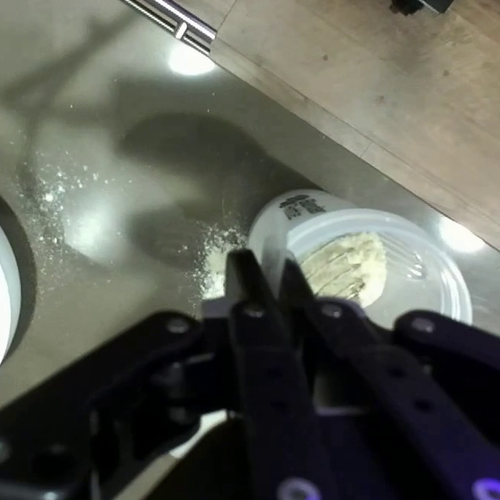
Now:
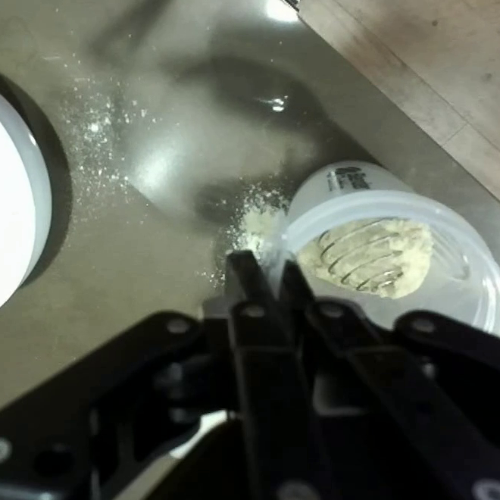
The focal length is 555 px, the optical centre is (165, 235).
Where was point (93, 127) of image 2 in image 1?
[48, 197]
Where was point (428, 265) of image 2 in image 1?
[385, 272]
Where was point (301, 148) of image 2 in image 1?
[249, 186]
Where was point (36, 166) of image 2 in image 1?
[1, 242]
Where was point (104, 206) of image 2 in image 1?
[69, 272]
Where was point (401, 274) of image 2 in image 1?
[363, 285]
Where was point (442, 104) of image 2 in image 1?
[346, 129]
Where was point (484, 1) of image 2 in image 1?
[363, 34]
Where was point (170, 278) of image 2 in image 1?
hidden
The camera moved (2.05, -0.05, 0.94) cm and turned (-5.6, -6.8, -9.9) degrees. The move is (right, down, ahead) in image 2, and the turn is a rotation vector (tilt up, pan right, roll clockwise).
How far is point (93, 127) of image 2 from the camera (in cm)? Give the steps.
In image 1: (48, 197)
Lens distortion: small
With the camera's turn undone = (48, 197) rotated by (5.6, 6.8, 9.9) degrees = (127, 129)
Parallax in x = 127 - 93 = 34 px
Pixels from centre = 127 - 165 = -38 px
Depth = (focal length * move right - pixels from centre * move ahead) / parallax = (555 * 2.05 - (-38) * 0.94) / 34 = (1137.75 - (-35.72)) / 34 = 1173.47 / 34 = 34.5 cm
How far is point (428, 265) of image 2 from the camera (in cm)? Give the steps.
In image 1: (385, 272)
Lens distortion: small
With the camera's turn undone = (385, 272) rotated by (5.6, 6.8, 9.9) degrees = (458, 263)
Parallax in x = 458 - 428 = 30 px
Pixels from centre = 458 - 165 = 293 px
Depth = (focal length * move right - pixels from centre * move ahead) / parallax = (555 * 2.05 - 293 * 0.94) / 30 = (1137.75 - 275.42) / 30 = 862.33 / 30 = 28.7 cm
